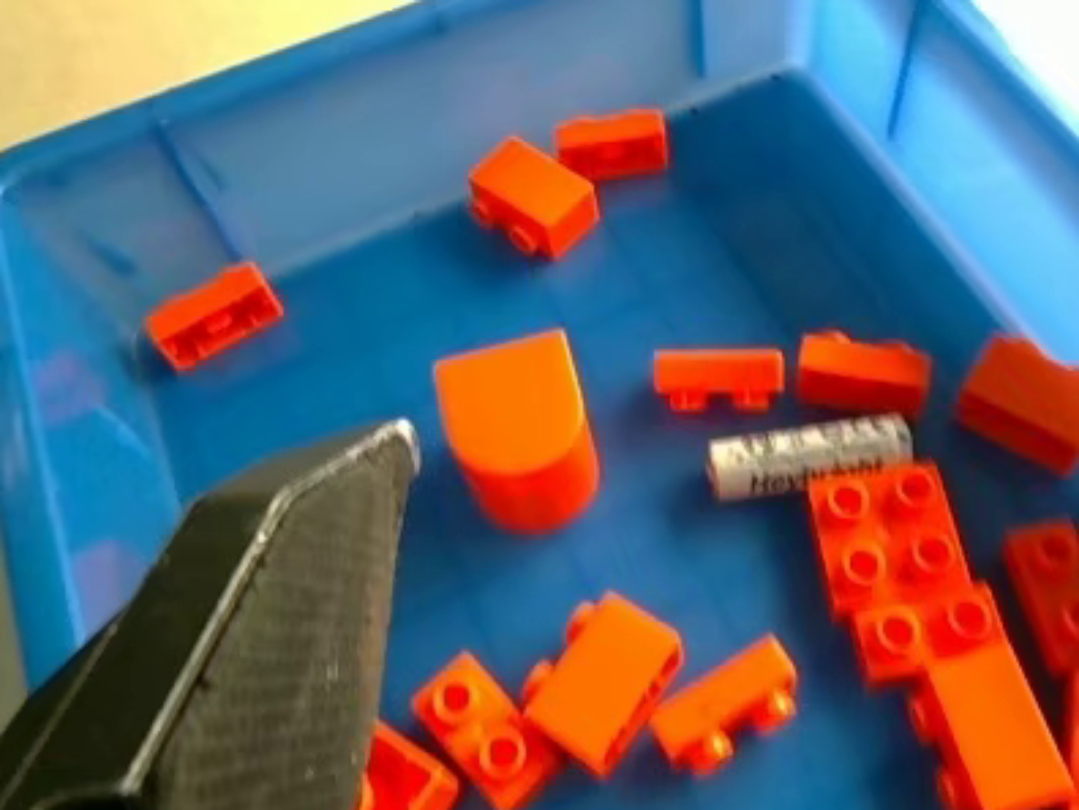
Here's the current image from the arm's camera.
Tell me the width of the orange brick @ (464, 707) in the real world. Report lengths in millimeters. Around 15 millimeters across.
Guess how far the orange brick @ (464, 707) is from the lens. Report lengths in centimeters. The depth is 21.5 centimeters.
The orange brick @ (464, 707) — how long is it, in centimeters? around 3.0 centimeters
